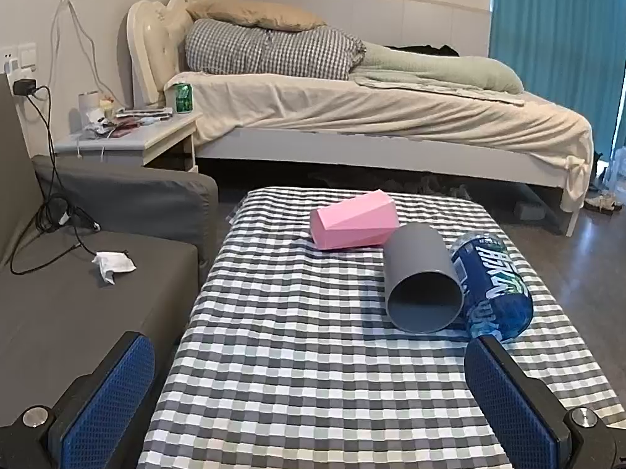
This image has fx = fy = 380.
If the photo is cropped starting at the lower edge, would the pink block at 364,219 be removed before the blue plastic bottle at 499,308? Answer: No
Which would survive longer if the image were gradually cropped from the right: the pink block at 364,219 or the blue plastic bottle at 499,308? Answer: The pink block
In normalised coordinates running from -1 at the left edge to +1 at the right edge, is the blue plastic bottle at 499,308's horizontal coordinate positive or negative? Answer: Positive
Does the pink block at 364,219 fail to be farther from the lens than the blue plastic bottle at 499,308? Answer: No
